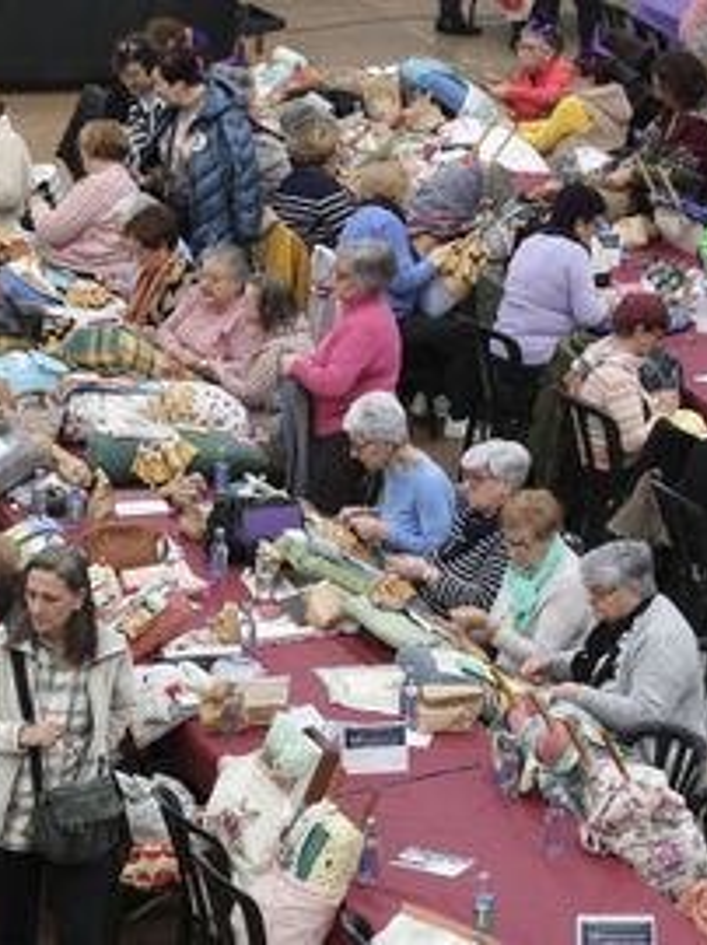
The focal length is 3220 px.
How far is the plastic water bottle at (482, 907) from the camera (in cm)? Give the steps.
Edges: (485, 870), (482, 936)
Real size ≈ 15.9 cm
Apparent size = √((485 - 482)² + (936 - 870)²) = 66 px
Distance = focal length · real size / apparent size = 3220 · 15.9 / 66 = 775.7 cm
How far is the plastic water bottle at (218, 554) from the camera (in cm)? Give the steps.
Edges: (220, 527), (218, 580)
Real size ≈ 16.6 cm
Apparent size = √((220 - 218)² + (580 - 527)²) = 53 px
Distance = focal length · real size / apparent size = 3220 · 16.6 / 53 = 1008.5 cm
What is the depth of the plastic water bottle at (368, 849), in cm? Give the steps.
Edges: (372, 815), (366, 884)
Real size ≈ 17.1 cm
Apparent size = √((372 - 366)² + (884 - 815)²) = 69 px
Distance = focal length · real size / apparent size = 3220 · 17.1 / 69 = 798.0 cm
